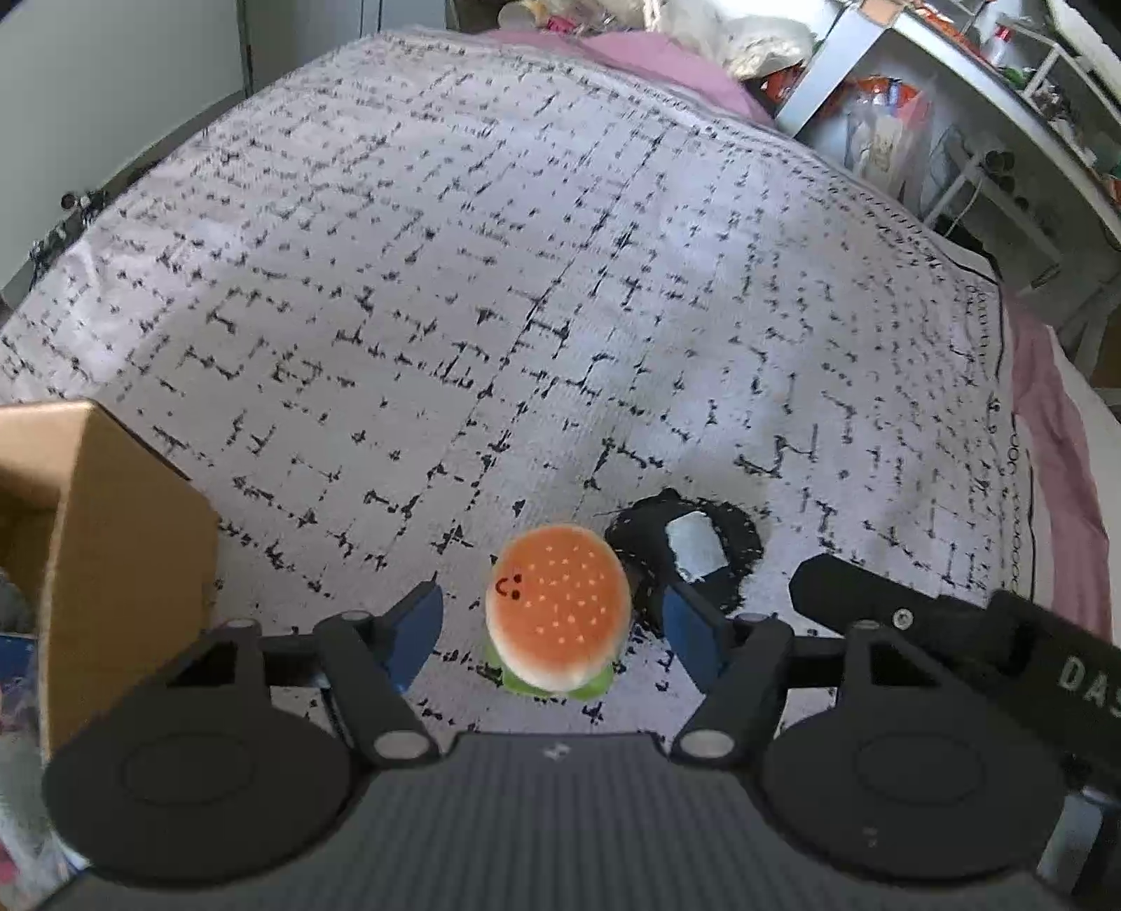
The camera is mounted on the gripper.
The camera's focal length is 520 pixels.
closer one (the pink sheet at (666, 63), the patterned bedspread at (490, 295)) = the patterned bedspread
gripper opening for the plush hamburger = 0.05 metres
the plush hamburger depth (from camera) = 0.16 metres
distance between the pink sheet and the plush hamburger at (558, 608) = 0.64 metres
